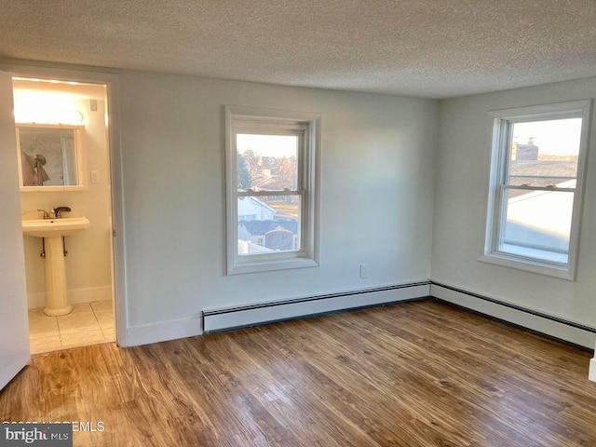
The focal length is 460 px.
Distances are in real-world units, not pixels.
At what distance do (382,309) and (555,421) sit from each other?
207cm

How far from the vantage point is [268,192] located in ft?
13.2

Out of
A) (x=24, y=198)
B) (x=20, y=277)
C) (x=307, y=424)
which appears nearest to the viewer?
(x=307, y=424)

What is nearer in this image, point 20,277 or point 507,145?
point 20,277

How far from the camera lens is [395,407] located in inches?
104

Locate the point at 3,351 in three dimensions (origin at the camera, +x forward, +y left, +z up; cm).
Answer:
(277, 179, -78)

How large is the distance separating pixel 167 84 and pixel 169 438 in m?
2.42

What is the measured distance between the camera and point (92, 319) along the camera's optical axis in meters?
4.11

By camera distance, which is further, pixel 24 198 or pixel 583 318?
pixel 24 198

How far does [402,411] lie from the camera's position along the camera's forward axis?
261 cm

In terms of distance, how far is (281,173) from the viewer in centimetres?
408

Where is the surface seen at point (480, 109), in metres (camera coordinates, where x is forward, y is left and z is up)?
(4.21, -1.69, 1.05)

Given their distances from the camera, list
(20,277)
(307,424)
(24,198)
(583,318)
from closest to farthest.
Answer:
(307,424) → (20,277) → (583,318) → (24,198)

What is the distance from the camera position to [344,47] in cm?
256

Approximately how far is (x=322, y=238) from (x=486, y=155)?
169cm

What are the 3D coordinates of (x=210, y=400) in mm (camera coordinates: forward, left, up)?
(2711, 518, -1056)

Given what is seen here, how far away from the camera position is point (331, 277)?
4.32 m

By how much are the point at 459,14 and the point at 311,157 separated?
2.18 metres

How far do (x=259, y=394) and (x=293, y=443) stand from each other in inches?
21.4

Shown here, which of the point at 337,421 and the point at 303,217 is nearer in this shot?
the point at 337,421

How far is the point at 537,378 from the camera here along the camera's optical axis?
304 centimetres

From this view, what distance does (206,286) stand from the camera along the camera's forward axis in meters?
3.74

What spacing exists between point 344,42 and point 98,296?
365 cm
